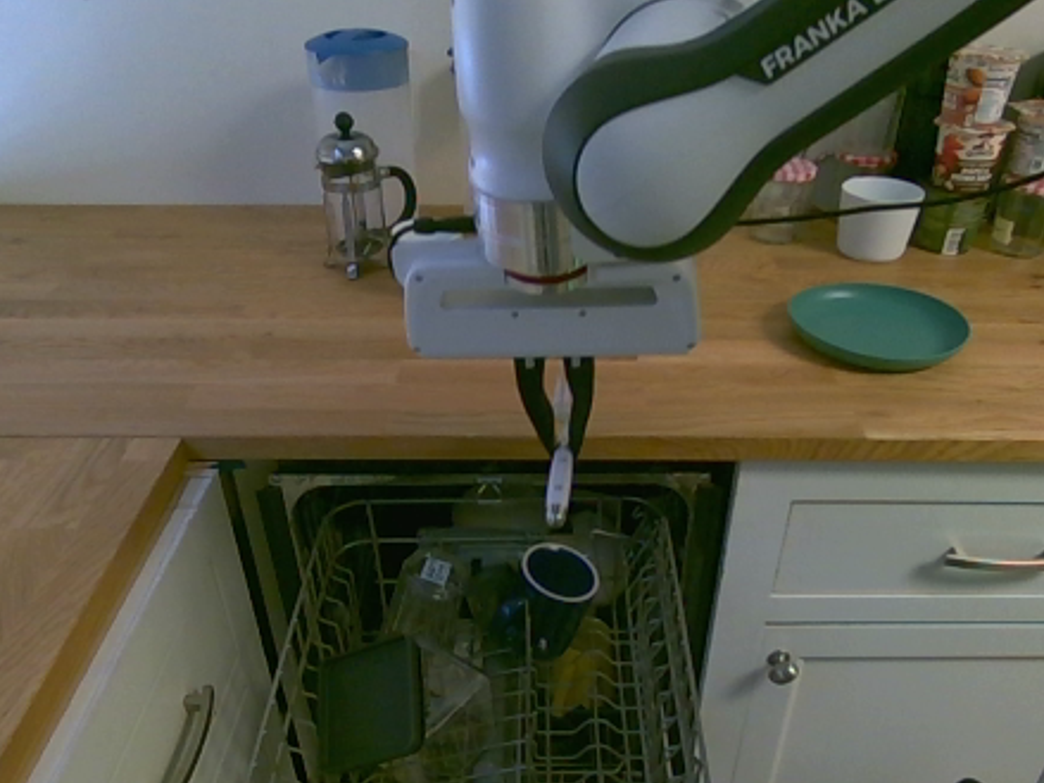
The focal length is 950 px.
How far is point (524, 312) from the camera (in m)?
0.630
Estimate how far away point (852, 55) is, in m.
0.391
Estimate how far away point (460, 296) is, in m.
0.630
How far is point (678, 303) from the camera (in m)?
0.605
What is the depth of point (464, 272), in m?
0.614
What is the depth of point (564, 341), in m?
0.641
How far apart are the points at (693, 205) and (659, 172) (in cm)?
2.2
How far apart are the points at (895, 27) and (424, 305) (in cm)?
33.7
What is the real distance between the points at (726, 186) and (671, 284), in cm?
16.3
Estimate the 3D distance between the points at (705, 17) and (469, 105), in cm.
13.4
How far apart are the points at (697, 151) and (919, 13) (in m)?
0.098
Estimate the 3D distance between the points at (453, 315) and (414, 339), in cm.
3.5
